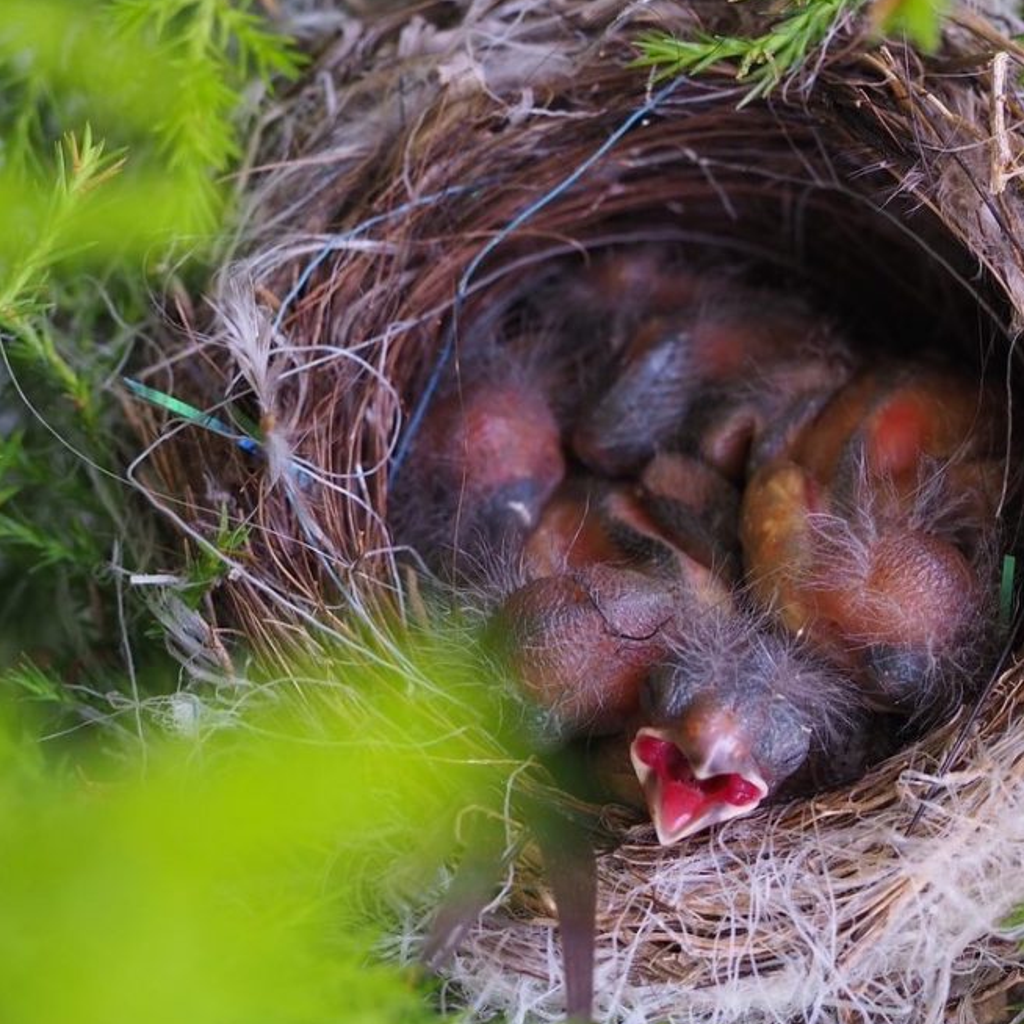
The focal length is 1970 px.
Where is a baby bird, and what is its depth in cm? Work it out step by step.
Pixel: (885, 531)
Opposite edges: (869, 702), (901, 368)
Span in the image = sqrt((901 - 869)^2 + (702 - 368)^2) = 336 px
True span: about 3.4 cm
Distance = focal length * true span / span in the image = 1970 * 3.4 / 336 = 19.9 cm
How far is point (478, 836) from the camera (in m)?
0.179
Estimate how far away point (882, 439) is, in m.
0.205
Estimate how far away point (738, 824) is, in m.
0.186
